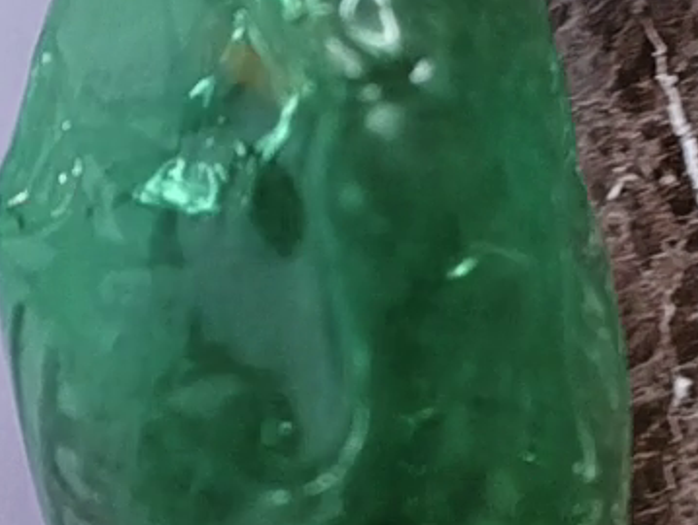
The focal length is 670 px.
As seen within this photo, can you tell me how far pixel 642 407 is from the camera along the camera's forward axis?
25.6 centimetres

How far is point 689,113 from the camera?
26.5cm

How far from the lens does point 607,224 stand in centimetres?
28.7

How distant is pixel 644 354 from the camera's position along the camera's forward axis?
0.260 metres

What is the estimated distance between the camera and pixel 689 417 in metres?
0.240

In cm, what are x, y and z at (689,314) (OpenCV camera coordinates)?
(13.9, 2.2, 25.0)

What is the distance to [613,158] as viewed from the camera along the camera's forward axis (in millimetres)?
291

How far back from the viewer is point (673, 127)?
0.887 ft

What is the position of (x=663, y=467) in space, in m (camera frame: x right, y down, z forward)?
(0.128, 0.084, 0.243)

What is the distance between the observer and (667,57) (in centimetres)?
27.7

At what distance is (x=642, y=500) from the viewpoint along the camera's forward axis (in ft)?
0.805

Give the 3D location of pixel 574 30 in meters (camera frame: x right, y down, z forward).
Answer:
(0.118, -0.121, 0.321)
